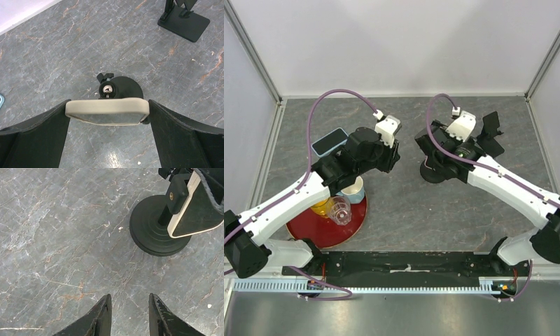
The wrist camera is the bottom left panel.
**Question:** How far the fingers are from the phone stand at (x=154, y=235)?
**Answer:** ~25.0 centimeters

